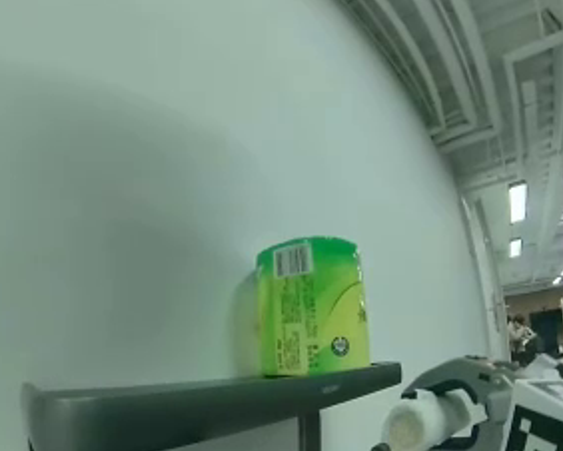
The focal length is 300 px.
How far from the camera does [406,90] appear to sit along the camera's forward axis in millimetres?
1998

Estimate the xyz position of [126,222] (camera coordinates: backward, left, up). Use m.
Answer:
(-0.194, 0.105, 0.006)

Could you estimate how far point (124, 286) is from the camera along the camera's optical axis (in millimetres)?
175

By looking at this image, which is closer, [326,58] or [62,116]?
[62,116]

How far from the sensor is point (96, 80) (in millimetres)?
217

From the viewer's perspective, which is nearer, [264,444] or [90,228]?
[90,228]

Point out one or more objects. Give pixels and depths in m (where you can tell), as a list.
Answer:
- dark grey holder shelf (188,402)
- green wrapper (308,308): 0.211 m
- thin old white roll (432,420): 0.240 m

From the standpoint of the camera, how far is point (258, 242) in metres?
0.29

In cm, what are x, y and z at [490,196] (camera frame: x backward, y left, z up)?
(-347.2, -249.3, 45.8)

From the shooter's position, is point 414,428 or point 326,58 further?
point 326,58

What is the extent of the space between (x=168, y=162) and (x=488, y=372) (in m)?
0.33

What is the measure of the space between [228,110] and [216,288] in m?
0.20

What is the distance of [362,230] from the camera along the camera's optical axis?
20.15 inches

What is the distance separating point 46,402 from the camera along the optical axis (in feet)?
0.20

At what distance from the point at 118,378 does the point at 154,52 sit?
300 millimetres

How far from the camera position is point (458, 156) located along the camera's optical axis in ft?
9.78

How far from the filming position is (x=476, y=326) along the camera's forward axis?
160.7cm
